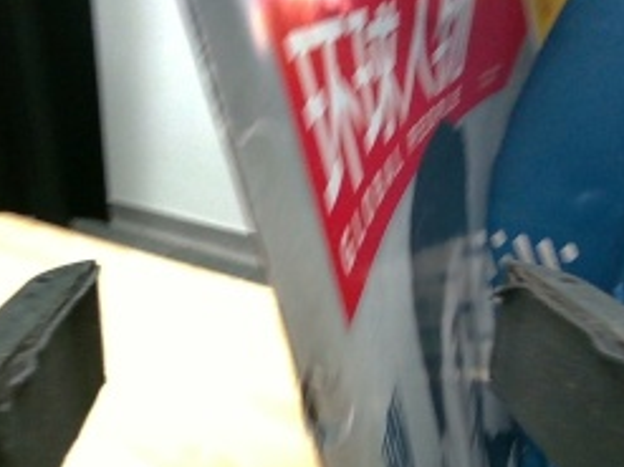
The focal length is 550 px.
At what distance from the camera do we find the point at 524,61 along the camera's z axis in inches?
9.49

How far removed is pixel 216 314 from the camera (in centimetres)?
43.1

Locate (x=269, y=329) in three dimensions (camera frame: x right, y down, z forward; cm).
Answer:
(-3.4, 7.4, 41.9)

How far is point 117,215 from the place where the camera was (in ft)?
5.931

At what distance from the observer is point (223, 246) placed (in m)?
1.703

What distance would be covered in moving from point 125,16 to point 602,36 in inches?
60.67

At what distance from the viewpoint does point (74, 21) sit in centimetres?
136.9

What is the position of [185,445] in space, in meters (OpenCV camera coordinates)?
(-0.075, 0.125, 0.311)

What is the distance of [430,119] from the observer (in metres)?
0.152

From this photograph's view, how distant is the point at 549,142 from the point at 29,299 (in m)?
0.237

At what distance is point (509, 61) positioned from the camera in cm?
22.5

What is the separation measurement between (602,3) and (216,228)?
59.75 inches

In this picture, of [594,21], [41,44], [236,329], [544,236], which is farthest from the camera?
[41,44]

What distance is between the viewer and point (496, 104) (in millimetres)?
228

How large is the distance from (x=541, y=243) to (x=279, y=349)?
7.77 inches

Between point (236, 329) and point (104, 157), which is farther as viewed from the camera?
point (104, 157)

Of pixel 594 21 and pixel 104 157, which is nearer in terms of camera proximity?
pixel 594 21

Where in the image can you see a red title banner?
(375, 107)
